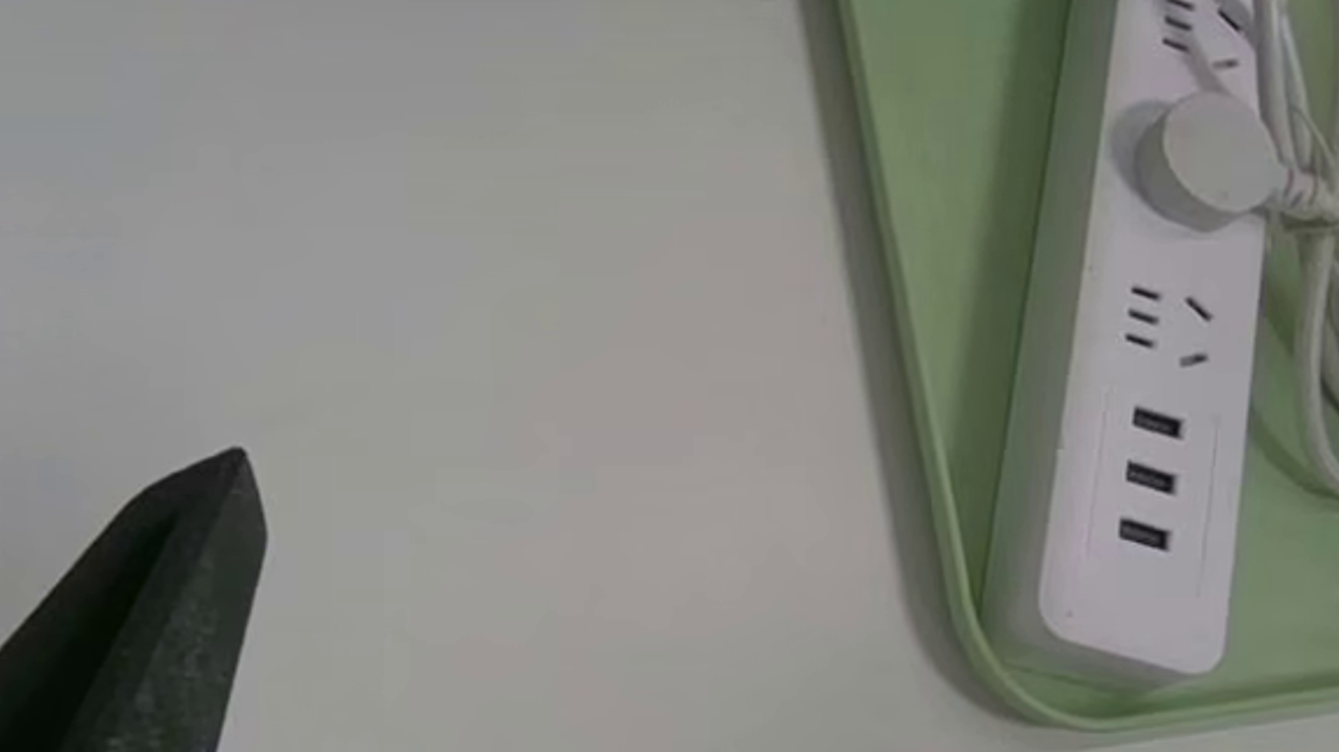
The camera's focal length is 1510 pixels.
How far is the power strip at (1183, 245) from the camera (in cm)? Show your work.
Real size ≈ 5.6 cm
Opposite edges: (1040, 230), (1262, 254)
Apparent size = √((1262 - 1040)² + (254 - 230)²) = 223 px
Depth = focal length × real size / apparent size = 1510 × 5.6 / 223 = 37.9 cm
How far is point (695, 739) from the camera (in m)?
0.344
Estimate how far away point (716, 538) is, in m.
0.357
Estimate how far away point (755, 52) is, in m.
0.393
